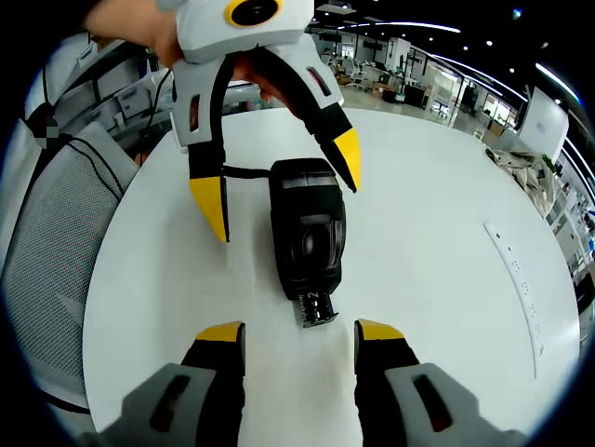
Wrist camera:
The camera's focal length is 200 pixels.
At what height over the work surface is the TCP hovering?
1.7 cm
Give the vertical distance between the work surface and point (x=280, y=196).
7.8 cm
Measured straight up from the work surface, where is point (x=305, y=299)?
1.6 cm
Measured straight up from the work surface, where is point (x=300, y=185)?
8.3 cm
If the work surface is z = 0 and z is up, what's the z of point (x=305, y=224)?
7.2 cm
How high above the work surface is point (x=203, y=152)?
10.2 cm
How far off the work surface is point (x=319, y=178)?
8.4 cm
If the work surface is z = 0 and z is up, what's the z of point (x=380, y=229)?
0.0 cm
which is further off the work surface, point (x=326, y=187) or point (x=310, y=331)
point (x=326, y=187)
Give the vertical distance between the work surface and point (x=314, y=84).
13.3 cm
